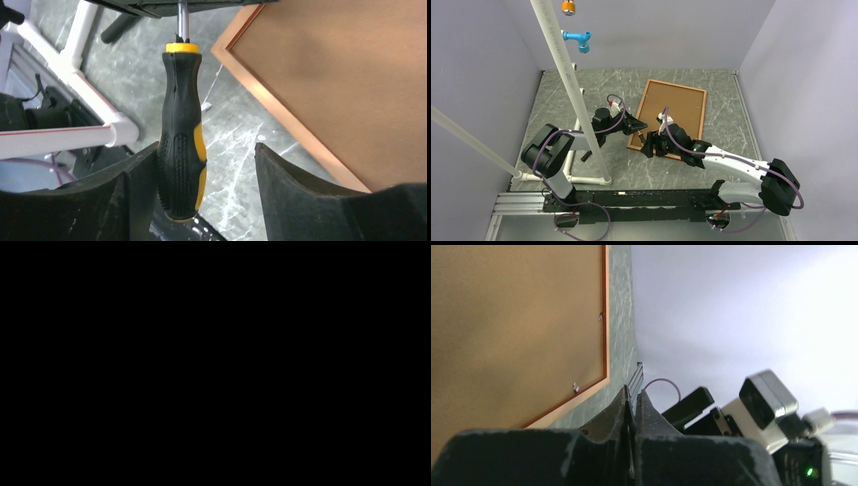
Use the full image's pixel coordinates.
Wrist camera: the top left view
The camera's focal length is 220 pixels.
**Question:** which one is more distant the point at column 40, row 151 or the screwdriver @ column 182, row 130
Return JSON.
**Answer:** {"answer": "point at column 40, row 151"}

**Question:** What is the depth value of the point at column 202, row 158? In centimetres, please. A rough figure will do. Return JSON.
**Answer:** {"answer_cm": 12}

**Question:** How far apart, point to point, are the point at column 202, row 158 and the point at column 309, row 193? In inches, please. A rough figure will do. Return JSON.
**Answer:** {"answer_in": 3}

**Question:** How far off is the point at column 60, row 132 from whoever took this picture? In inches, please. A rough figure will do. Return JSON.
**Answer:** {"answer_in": 9}

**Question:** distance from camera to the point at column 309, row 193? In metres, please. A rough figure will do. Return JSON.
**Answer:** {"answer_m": 0.06}

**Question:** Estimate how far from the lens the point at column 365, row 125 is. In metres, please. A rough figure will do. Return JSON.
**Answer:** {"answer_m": 0.19}

